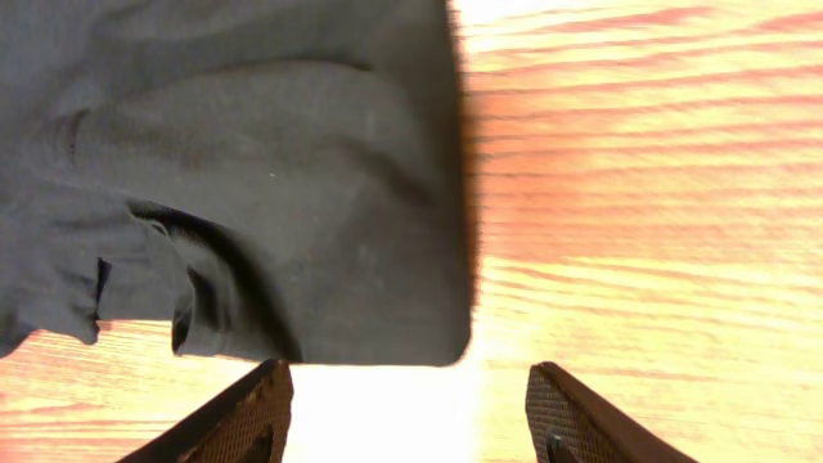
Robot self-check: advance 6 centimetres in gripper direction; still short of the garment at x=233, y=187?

yes

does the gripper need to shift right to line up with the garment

no

